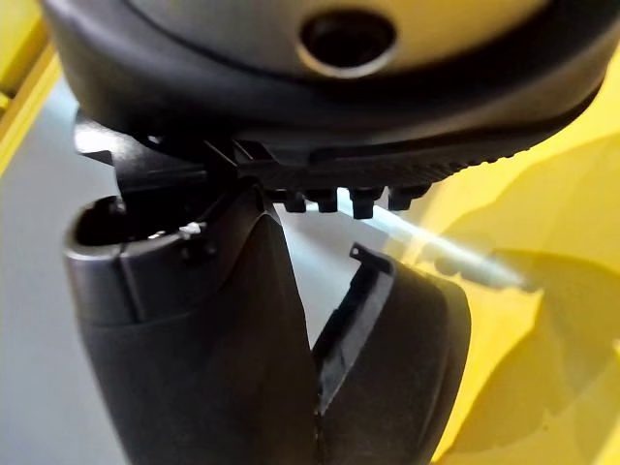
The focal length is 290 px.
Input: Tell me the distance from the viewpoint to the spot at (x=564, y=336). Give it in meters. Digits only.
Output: 0.156
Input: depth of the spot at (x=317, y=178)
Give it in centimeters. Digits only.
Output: 8.4
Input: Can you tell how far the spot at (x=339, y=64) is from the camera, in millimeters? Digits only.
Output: 48
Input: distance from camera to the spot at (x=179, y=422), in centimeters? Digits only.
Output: 5.7
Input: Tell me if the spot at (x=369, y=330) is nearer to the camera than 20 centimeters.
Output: Yes.
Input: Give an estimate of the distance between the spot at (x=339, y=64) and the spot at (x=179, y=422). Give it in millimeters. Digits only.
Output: 73
